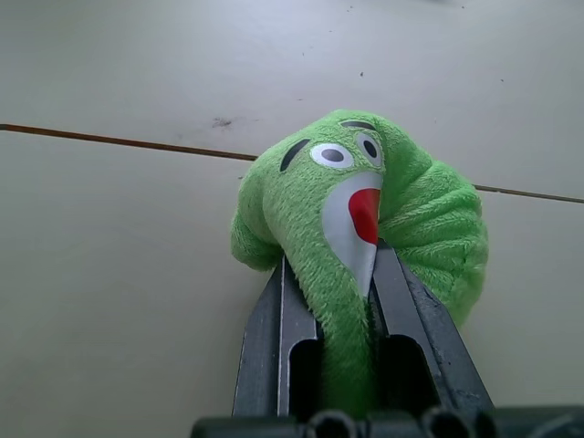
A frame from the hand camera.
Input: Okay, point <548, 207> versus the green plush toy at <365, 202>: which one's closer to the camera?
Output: Looks like the green plush toy at <365, 202>.
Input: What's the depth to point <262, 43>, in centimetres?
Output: I'd say 18.7 cm.
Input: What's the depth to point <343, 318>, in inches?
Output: It's roughly 2.5 in from the lens.
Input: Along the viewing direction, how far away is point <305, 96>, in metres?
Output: Looks like 0.173 m.
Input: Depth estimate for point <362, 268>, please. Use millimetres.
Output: 71 mm or so.
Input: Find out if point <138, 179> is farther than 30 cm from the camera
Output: no
